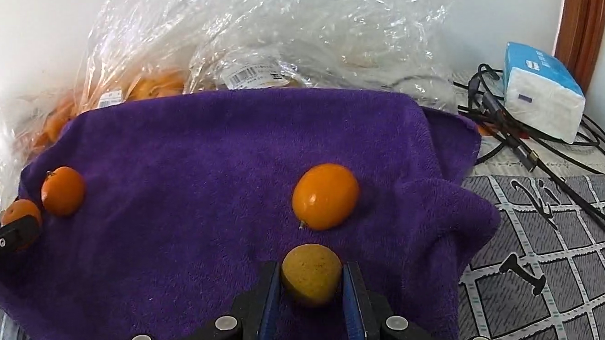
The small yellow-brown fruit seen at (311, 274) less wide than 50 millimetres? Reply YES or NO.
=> YES
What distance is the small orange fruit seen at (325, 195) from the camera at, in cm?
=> 13.6 centimetres
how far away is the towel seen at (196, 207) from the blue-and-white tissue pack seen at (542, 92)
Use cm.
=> 31.0 centimetres
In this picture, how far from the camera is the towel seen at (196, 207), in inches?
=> 6.5 inches
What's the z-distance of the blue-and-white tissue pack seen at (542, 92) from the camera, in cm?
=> 18.7 centimetres
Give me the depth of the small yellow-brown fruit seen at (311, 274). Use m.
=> 0.108 metres
